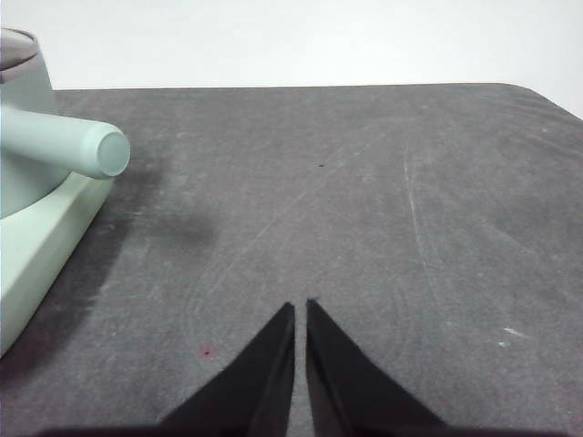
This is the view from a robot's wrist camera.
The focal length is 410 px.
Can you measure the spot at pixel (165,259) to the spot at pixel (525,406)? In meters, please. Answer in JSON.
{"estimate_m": 0.255}
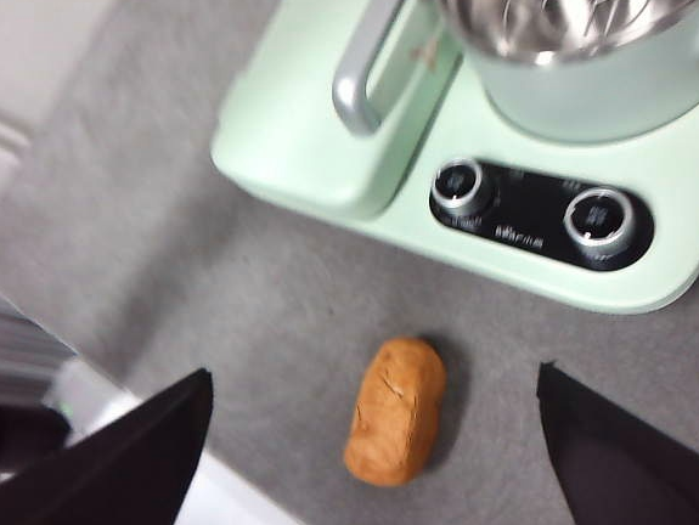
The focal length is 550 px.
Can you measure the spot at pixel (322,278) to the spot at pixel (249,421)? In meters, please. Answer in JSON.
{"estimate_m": 0.127}
